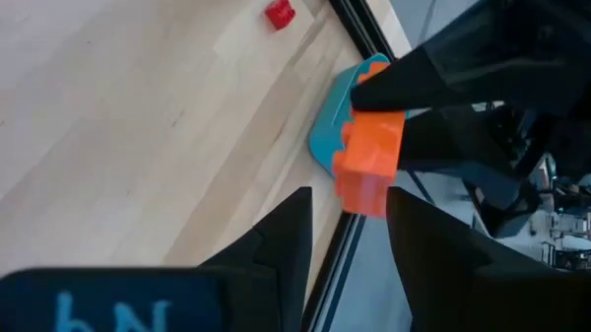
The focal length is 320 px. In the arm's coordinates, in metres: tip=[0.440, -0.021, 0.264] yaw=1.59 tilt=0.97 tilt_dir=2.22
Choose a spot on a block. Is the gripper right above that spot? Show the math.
Block: pixel (369, 160)
Going straight down, the gripper lands at: (92, 202)
Gap right in the image ≈ 0.012 m
Gap up in the image ≈ 0.018 m
Image right, in the arm's axes = (cos(yaw), sin(yaw)) = (cos(1.59), sin(1.59)) = (-0.019, 1.000)
Image up, in the arm's axes = (-sin(yaw), cos(yaw)) = (-1.000, -0.019)
Move = gap right × image right + gap up × image up = 0.012 × (-0.019, 1.000) + 0.018 × (-1.000, -0.019) = (-0.018, 0.012) m
Target = tip + move = (0.440, -0.021) + (-0.018, 0.012) = (0.422, -0.009) m
Distance to move = √((-0.018)² + 0.012²) = 0.022 m
Lined up (within 0.02 m)? 0.022 ≥ 0.02, so no
